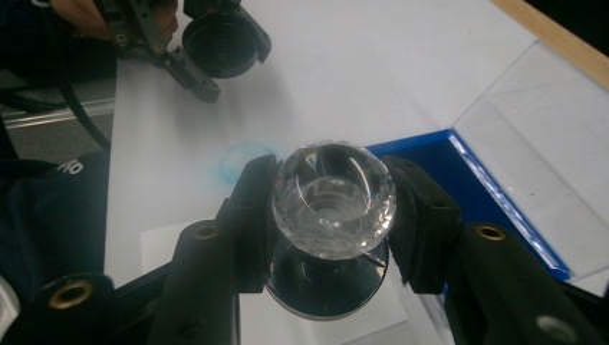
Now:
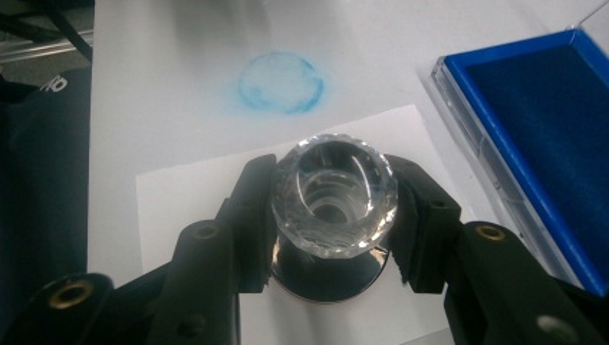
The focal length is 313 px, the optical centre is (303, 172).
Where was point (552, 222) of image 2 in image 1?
hidden
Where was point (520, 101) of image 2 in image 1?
hidden
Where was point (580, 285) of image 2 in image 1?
hidden
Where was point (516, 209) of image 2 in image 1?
hidden
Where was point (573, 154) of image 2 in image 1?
hidden
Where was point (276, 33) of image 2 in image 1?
[248, 128]
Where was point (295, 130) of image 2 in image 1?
hidden
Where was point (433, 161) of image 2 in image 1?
hidden
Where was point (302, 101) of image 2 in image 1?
hidden
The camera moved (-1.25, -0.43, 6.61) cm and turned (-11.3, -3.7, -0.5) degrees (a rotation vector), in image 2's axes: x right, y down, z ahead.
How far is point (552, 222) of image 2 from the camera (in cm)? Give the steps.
Match in image 1: hidden, so can't triangulate
Depth by eye ≈ 13.0 cm
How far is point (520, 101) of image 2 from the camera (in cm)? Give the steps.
Match in image 1: hidden, so can't triangulate
Depth by eye ≈ 15.7 cm
